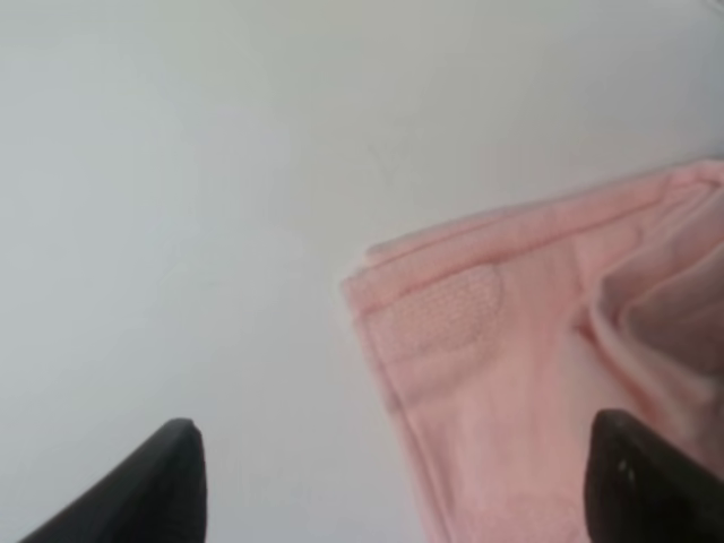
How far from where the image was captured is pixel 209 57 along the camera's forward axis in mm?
192

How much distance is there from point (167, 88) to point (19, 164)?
47mm

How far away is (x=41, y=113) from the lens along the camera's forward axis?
0.19m

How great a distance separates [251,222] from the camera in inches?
7.97

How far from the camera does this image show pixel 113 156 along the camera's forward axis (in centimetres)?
19.9

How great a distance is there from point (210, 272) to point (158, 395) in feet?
0.14

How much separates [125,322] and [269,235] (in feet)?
0.17

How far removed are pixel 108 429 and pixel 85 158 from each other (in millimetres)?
84

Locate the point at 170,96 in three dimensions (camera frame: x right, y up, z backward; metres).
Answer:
(-0.054, 0.049, -0.195)

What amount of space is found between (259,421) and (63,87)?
11.1cm

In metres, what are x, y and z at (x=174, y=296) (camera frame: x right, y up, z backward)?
(-0.056, -0.009, -0.209)

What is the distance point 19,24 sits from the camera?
18.6cm

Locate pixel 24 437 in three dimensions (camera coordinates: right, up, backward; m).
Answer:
(-0.105, -0.052, -0.216)

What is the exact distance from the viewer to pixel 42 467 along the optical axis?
219 millimetres

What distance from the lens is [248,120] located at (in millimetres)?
196

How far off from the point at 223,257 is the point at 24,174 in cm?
5.9

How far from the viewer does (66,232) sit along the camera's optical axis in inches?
7.95

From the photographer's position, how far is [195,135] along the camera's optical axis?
19.8cm
